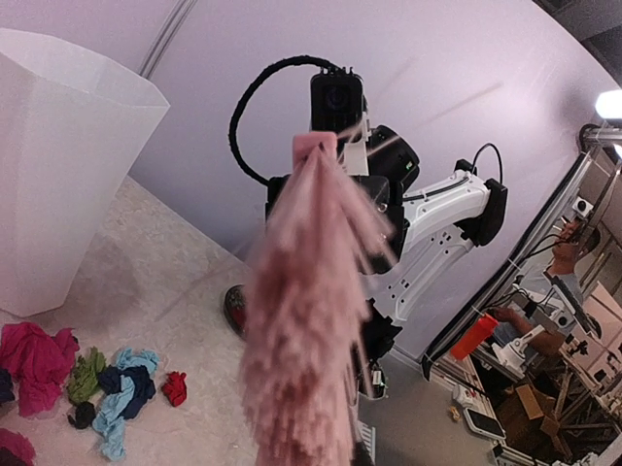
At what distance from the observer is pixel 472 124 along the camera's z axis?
0.684m

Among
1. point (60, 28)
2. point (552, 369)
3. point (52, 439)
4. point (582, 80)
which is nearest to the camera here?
point (52, 439)

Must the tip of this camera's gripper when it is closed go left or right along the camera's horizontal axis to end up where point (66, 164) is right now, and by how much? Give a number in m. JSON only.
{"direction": "left", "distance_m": 0.211}

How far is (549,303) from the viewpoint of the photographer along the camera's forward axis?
2.364 ft

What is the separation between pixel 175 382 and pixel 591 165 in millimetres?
946

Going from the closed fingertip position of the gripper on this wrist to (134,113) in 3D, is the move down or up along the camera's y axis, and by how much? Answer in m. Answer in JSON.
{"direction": "up", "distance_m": 0.155}

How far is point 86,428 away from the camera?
0.258m

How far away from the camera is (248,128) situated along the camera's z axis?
760mm

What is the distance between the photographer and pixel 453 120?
690 millimetres

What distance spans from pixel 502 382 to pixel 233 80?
153.4 cm

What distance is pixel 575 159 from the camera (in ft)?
2.142

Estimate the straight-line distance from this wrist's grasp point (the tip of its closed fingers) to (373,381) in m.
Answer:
0.620

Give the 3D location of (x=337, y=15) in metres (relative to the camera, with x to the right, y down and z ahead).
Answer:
(0.058, -0.493, 0.666)

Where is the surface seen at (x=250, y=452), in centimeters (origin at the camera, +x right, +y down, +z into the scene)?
(-7.6, 27.0, 35.9)

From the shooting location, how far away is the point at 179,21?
0.708 meters

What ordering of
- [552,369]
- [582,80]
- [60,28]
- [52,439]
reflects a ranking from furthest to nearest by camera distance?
1. [552,369]
2. [582,80]
3. [60,28]
4. [52,439]

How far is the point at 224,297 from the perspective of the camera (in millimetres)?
609

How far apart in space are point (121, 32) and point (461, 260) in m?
0.945

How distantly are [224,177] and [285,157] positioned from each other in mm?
157

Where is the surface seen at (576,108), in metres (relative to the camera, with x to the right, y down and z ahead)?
(0.643, -0.305, 0.621)

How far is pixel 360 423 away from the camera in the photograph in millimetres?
515

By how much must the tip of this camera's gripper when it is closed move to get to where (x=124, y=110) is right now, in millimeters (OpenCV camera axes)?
(-156, -153, 149)

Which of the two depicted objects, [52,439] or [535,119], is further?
[535,119]

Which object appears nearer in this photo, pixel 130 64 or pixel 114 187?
pixel 114 187

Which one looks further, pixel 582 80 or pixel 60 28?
pixel 582 80

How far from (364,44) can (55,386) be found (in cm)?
80.6

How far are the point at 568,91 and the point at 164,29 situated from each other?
1.004m
